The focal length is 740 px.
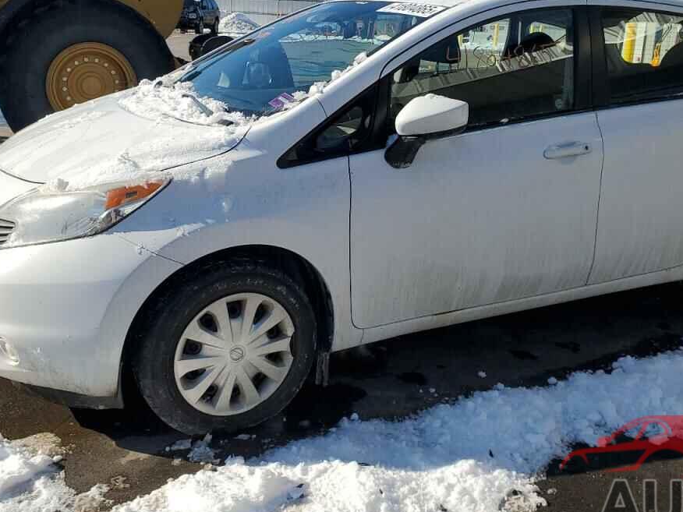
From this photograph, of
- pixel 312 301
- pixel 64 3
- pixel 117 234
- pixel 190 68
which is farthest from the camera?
pixel 64 3

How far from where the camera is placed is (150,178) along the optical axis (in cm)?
274

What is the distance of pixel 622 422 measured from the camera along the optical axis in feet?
10.3

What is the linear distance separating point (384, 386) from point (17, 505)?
1.58 meters

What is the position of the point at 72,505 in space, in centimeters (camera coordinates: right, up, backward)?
(-92, -86, -258)

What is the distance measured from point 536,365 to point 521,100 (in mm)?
1297

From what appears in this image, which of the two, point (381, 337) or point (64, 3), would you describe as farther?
point (64, 3)

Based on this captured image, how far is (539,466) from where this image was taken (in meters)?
2.85

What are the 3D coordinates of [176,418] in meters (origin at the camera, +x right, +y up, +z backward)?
(-0.64, -0.62, -2.88)

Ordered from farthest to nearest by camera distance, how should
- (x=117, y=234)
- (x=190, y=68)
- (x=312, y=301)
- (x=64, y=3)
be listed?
1. (x=64, y=3)
2. (x=190, y=68)
3. (x=312, y=301)
4. (x=117, y=234)

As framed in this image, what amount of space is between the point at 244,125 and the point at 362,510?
1546 mm

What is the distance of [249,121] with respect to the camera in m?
3.07

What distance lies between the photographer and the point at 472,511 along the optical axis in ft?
8.53

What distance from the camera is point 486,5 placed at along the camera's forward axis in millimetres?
3308

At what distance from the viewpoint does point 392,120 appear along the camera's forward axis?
10.1 feet

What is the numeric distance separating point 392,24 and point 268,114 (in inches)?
31.3

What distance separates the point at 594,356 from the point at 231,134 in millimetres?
2157

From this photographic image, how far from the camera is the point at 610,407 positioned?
3.23 metres

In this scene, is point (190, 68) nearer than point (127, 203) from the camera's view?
No

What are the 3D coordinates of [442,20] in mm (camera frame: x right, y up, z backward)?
(448, 1045, -3217)

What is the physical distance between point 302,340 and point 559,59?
180 centimetres

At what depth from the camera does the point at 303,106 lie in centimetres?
299

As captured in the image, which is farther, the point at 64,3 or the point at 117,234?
the point at 64,3
